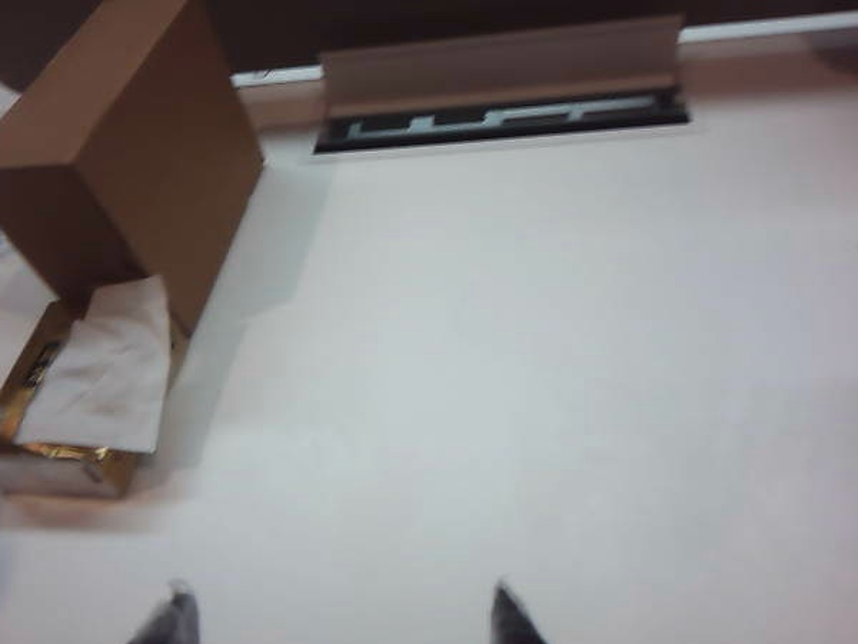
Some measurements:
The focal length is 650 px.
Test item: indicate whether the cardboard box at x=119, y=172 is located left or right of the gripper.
Left
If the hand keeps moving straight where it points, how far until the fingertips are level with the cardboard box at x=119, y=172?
Roughly 14.8 inches
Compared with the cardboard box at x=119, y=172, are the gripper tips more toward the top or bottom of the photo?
Bottom
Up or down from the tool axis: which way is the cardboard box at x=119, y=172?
Down
